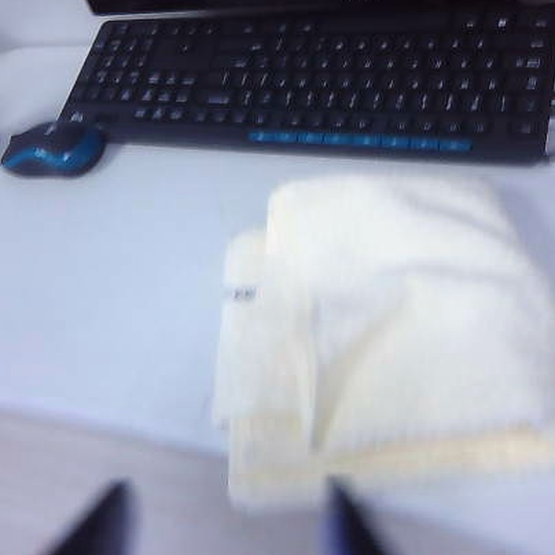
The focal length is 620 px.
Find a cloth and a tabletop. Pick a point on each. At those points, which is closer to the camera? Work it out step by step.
Cloth: at (396, 327), depth ≈ 32.9 cm
Tabletop: at (54, 286), depth ≈ 47.5 cm
Comparison: 32.9 < 47.5
Answer: cloth
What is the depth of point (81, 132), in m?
0.564
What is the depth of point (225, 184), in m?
0.513
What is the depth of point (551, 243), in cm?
39.6
